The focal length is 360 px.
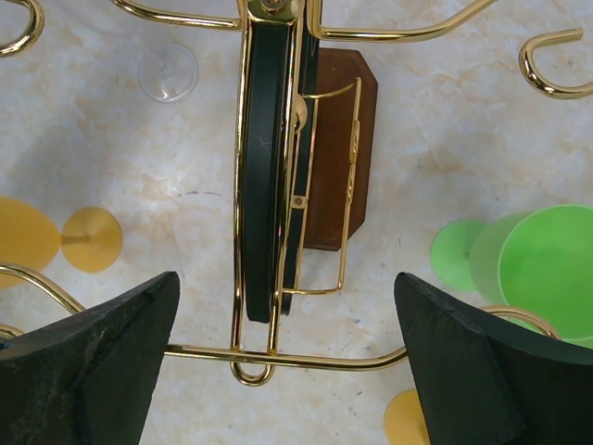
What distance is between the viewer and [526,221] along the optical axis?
22.8cm

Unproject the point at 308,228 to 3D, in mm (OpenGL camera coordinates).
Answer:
(12, -3, -384)

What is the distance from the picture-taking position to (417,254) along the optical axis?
1.267ft

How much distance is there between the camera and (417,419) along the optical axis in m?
0.38

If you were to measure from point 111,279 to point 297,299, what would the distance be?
0.22m

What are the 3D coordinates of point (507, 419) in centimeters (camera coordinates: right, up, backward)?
(4.3, -3.9, -7.2)

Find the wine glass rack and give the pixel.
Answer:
[357, 139]

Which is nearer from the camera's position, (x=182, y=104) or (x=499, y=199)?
(x=499, y=199)

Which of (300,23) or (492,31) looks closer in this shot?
(300,23)

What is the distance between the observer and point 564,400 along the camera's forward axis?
0.06m

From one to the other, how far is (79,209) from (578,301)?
0.48 metres

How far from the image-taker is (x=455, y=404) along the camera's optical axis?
94 millimetres

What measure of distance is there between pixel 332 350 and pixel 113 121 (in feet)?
1.18

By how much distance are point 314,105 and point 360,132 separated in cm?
5.8

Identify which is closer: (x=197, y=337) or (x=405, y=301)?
(x=405, y=301)

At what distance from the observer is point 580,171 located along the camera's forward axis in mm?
374

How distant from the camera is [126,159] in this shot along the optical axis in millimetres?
415

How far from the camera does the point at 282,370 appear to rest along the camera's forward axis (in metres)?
0.40
